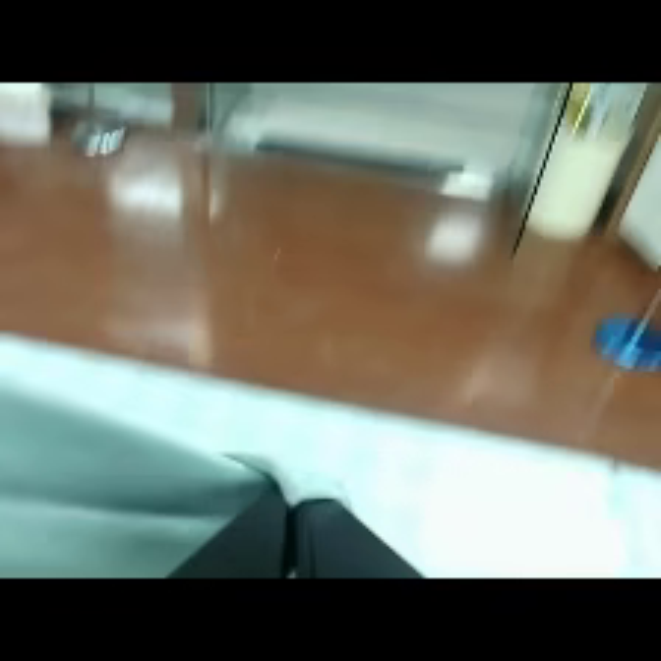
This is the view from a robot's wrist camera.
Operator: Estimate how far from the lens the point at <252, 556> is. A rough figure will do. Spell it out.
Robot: one hundred forty millimetres
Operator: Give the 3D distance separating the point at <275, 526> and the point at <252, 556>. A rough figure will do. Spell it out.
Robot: nineteen millimetres
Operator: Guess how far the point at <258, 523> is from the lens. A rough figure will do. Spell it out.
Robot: one hundred fifty-eight millimetres
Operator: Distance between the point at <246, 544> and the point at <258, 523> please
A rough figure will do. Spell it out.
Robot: thirteen millimetres
